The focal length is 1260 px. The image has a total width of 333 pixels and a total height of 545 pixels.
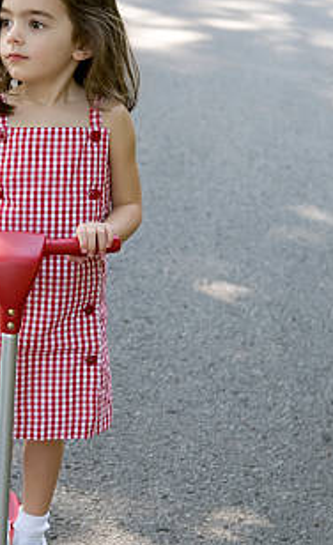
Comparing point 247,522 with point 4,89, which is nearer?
point 4,89

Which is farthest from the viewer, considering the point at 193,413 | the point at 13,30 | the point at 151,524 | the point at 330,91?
the point at 330,91

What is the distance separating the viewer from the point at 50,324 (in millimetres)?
2545

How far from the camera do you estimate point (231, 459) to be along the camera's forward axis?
3492 millimetres

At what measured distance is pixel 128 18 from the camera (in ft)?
28.6

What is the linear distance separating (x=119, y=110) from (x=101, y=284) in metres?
0.37

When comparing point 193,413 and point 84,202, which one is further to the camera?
point 193,413

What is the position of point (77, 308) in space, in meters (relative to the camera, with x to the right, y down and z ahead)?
(-0.18, 0.07, 2.57)

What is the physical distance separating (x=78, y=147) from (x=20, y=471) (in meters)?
1.15

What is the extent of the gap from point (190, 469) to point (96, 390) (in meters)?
0.88

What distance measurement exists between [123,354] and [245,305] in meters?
0.67

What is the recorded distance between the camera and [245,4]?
377 inches

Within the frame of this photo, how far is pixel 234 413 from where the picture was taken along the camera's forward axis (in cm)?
374

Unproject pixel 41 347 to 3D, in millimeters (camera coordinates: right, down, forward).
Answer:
(-254, 153, 2556)

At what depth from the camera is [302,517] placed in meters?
3.26

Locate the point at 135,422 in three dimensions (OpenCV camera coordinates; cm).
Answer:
(-9, 43, 363)

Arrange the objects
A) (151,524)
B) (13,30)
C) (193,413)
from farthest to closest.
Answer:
(193,413) > (151,524) > (13,30)

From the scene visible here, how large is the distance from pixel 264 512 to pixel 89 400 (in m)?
0.86

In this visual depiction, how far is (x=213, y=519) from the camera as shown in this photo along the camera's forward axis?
3.20 metres

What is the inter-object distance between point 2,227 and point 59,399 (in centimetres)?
37

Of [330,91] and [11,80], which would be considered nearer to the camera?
[11,80]

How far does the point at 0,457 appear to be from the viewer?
7.38 ft

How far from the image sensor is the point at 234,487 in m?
3.36
